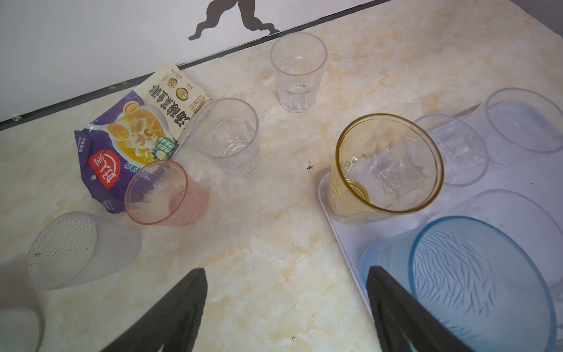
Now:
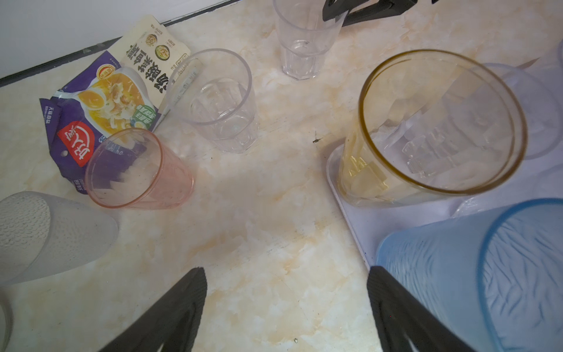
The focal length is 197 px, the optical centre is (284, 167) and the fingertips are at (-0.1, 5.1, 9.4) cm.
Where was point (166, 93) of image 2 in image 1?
[184, 128]
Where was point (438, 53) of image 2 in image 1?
[390, 116]
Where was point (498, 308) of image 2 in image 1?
[448, 301]
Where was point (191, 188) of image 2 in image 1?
[204, 208]
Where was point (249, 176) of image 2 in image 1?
[253, 197]
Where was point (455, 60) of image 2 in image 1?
[400, 121]
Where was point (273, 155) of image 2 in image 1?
[273, 179]
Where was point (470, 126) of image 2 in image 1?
[417, 162]
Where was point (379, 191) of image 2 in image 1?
[353, 210]
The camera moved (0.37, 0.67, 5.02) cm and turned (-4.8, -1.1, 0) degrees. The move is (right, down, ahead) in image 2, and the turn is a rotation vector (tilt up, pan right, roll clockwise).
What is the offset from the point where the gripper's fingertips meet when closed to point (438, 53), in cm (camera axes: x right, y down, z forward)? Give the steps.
Match in image 1: (390, 116)
Lens distortion: small
Without the rotation = (390, 116) rotated by (4.8, 1.1, 0) degrees = (398, 97)
Parallax in y = 97 − 53 = 44 px
Pixels from centre = 97 − 167 = -70 px
Depth = (focal length × move down − pixels from centre × move ahead) ÷ parallax = (197 × 0.67 − (-70) × 5.02) ÷ 44 = (131.99 − (-351.4)) ÷ 44 = 483.39 ÷ 44 = 11.0 cm
Right of the camera ≈ 8.6 cm
Down from the camera ≈ -5.9 cm
From the fingertips = (right, down, depth) − fingertips = (8.6, -5.9, 11.0) − (-0.1, 5.1, 9.4) = (8.7, -11.0, 1.6) cm
Is that point where the fingertips would close? no
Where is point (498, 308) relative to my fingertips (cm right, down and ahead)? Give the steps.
Match in image 1: (448, 301)
Lens distortion: small
Without the rotation = (448, 301) rotated by (4.8, 1.1, 0) degrees = (446, 280)
Parallax in x = 446 − 498 = -52 px
Pixels from centre = 446 − 284 = 162 px
Depth = (focal length × move right − pixels from centre × move ahead) ÷ parallax = (197 × 0.37 − 162 × 5.02) ÷ (-52) = (72.89 − 813.24) ÷ (-52) = -740.35 ÷ (-52) = 14.2 cm
Right of the camera ≈ 15.4 cm
Down from the camera ≈ 9.6 cm
From the fingertips = (right, down, depth) − fingertips = (15.4, 9.6, 14.2) − (-0.1, 5.1, 9.4) = (15.5, 4.5, 4.8) cm
Is that point where the fingertips would close? no
